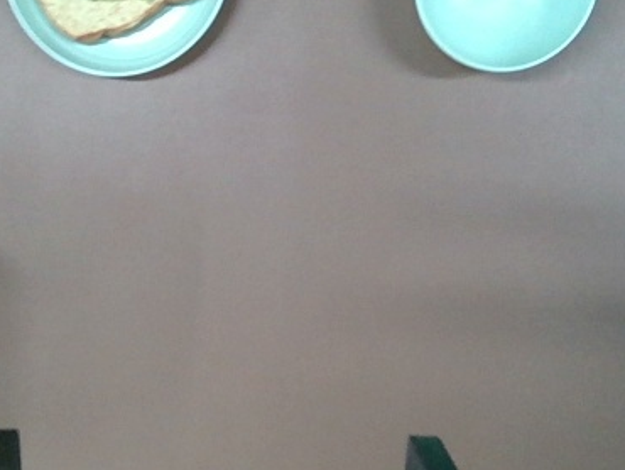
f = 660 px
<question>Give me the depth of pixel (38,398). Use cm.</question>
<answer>62.3 cm.</answer>
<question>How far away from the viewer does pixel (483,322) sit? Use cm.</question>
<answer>60.0 cm.</answer>
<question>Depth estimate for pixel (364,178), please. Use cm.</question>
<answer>58.2 cm.</answer>
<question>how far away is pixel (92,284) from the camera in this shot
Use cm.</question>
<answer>60.3 cm.</answer>
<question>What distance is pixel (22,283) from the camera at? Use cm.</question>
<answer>60.4 cm.</answer>
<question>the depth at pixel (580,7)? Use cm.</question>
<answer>51.2 cm.</answer>
